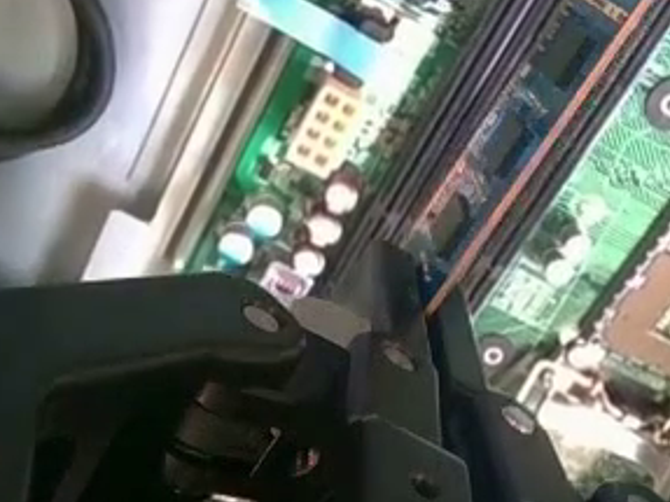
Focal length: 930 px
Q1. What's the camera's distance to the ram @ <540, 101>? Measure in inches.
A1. 8.0 in.

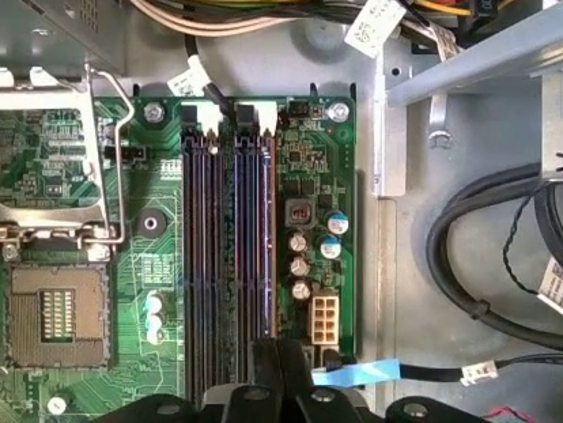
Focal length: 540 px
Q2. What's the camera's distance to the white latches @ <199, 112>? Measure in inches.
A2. 7.5 in.

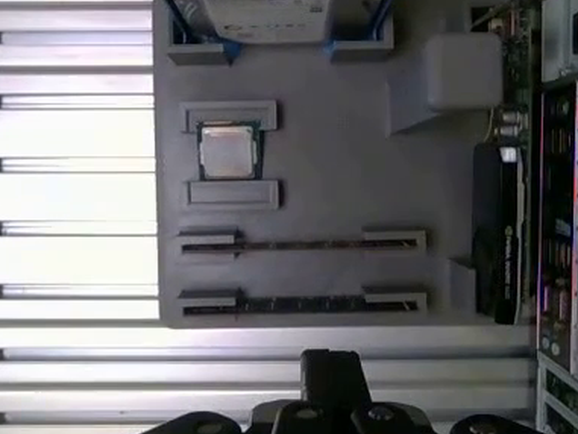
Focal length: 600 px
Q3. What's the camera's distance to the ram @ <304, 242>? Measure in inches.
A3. 14.3 in.

